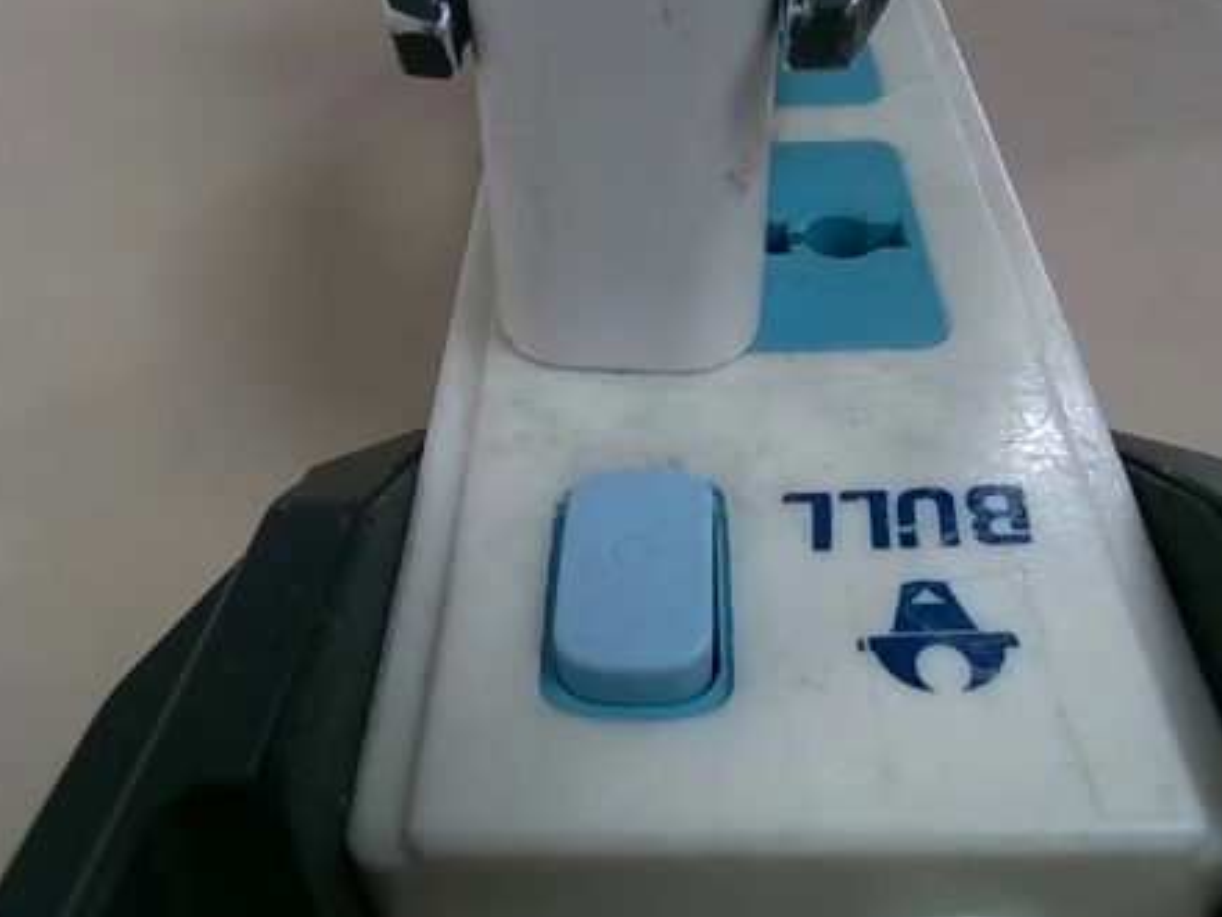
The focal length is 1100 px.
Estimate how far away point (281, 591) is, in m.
0.074
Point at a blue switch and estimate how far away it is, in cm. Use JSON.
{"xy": [635, 599], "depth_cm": 7.5}
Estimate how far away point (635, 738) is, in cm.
7.1
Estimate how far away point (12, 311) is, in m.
0.152
